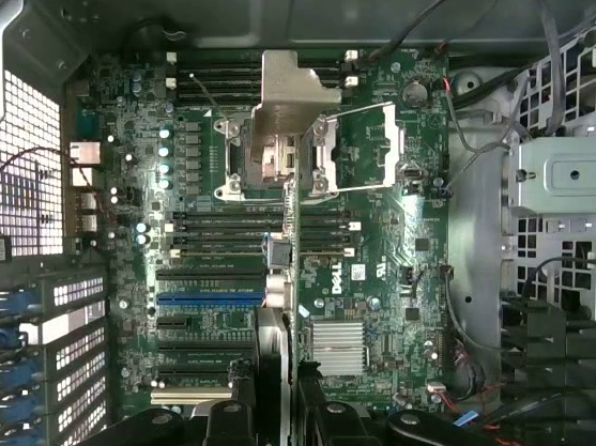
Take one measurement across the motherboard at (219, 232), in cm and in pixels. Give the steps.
Actual size ≈ 29.7 cm
Edges: (93, 235), (445, 227)
Size in pixels = sqrt((445 - 93)^2 + (235 - 227)^2) = 352 px
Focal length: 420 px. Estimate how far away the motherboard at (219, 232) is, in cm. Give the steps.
Depth = focal length * actual size / size in pixels = 420 * 29.7 / 352 = 35.4 cm
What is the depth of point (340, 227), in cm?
35.2
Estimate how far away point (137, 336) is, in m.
0.36
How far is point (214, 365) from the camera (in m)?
0.36
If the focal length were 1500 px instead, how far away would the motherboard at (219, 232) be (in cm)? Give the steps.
Depth = focal length * actual size / size in pixels = 1500 * 29.7 / 352 = 126.6 cm
